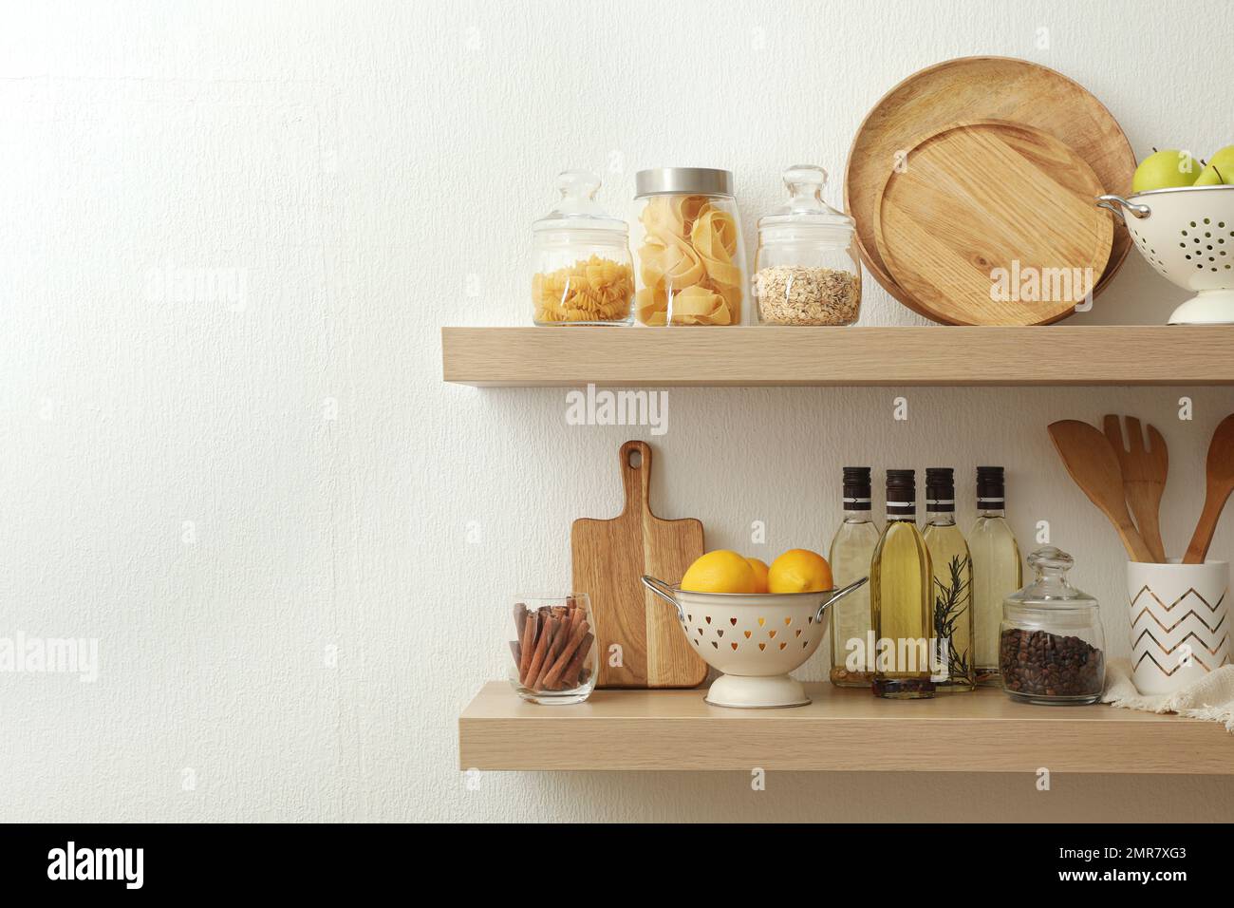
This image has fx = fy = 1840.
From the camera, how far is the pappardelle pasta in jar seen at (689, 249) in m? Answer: 2.04
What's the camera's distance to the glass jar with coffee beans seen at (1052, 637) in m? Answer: 2.02
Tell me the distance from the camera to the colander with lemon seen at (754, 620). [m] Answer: 2.00
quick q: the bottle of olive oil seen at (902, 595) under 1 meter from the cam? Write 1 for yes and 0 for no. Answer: 0
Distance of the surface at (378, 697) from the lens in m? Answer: 2.20
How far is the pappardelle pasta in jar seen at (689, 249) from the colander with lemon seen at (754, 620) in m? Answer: 0.42
